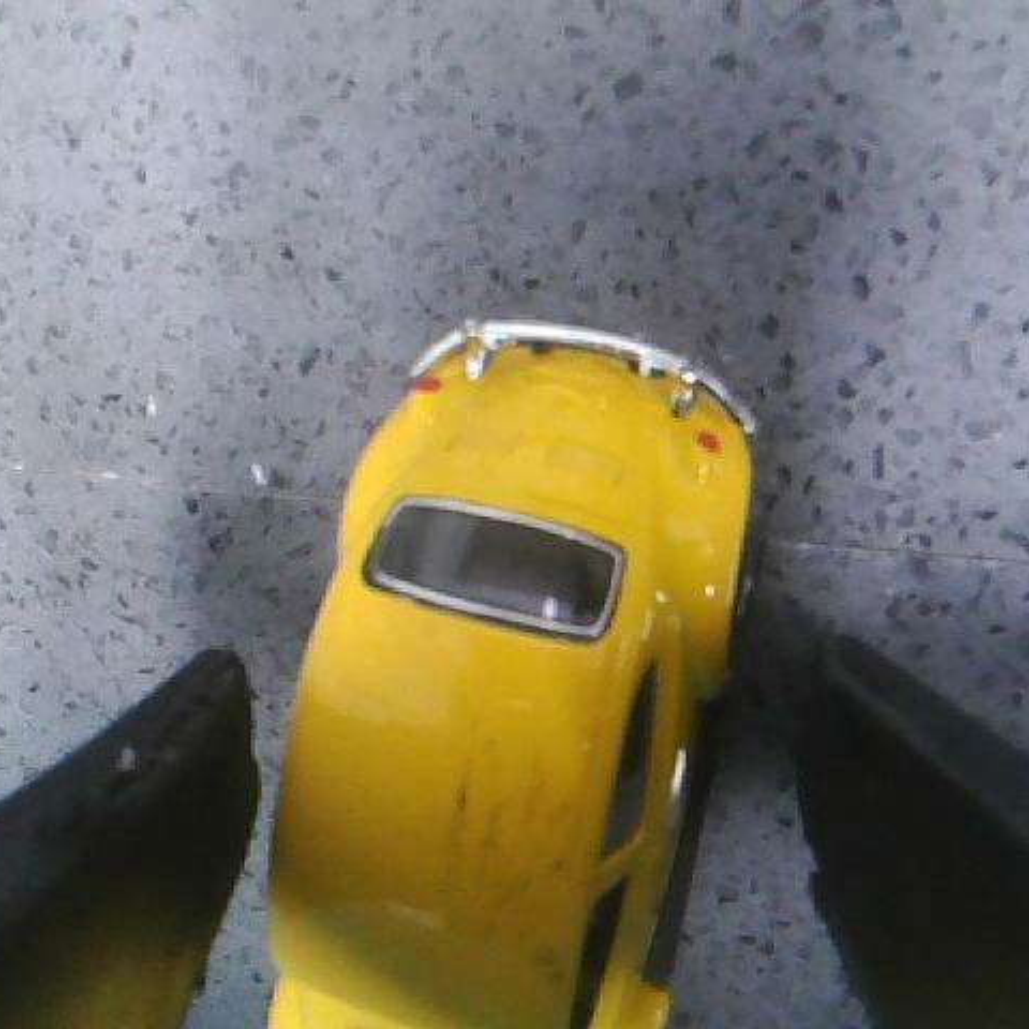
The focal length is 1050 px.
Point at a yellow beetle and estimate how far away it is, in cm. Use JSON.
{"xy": [515, 654], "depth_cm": 9.4}
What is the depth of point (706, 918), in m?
0.132
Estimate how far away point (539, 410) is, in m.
0.107
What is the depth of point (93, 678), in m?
0.159
